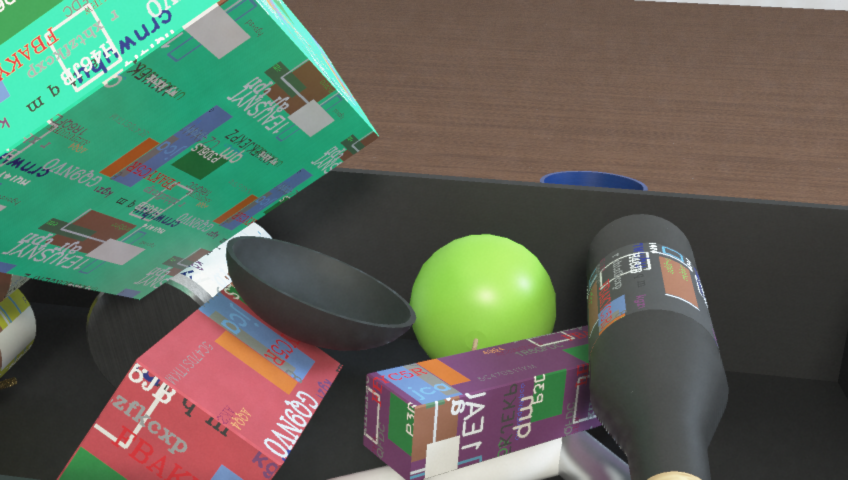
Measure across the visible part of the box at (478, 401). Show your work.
Real size: about 5.5 cm
Endpoints: (468, 352), (491, 458)
Apparent size = sqrt((491 - 468)^2 + (458 - 352)^2) = 108 px
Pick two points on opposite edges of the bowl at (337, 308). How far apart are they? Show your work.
Real size: about 8.9 cm
Endpoints: (226, 260), (400, 335)
Apparent size = sqrt((400 - 226)^2 + (335 - 260)^2) = 189 px
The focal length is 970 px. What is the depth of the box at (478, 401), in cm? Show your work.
Depth = focal length * real size / apparent size = 970 * 5.5 / 108 = 49.4 cm
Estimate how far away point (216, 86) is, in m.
0.38
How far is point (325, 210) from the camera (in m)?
0.65
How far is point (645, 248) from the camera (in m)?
0.50
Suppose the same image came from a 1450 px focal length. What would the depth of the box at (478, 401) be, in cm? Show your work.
Depth = focal length * real size / apparent size = 1450 * 5.5 / 108 = 73.8 cm
